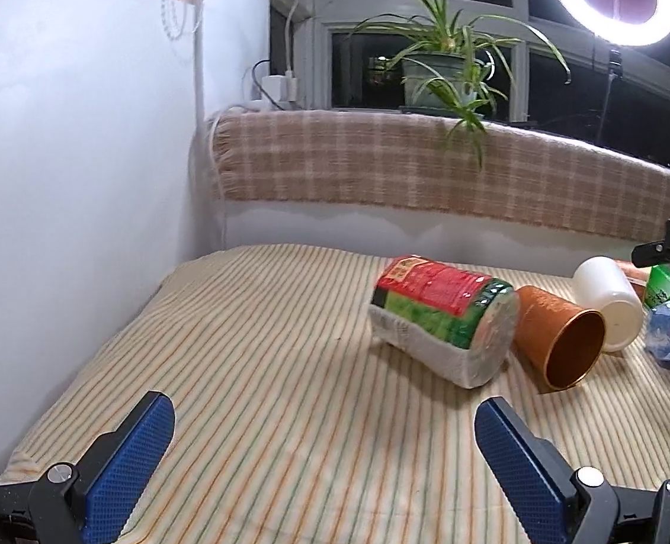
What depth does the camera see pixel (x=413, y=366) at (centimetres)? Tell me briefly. From the lens, pixel (x=413, y=366) is about 29 centimetres away.
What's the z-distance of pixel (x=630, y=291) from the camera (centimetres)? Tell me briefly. Pixel (x=630, y=291) lies at roughly 27 centimetres from the camera.
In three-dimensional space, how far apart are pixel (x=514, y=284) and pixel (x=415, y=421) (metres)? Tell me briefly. Measured point to point, pixel (x=514, y=284) and pixel (x=415, y=421) are 0.28 metres apart.
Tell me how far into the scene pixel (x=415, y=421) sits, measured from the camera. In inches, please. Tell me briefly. The camera sees pixel (x=415, y=421) at a depth of 9 inches.
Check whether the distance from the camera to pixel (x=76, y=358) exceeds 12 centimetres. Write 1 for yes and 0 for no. 1
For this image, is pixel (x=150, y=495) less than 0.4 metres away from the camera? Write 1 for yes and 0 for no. 1
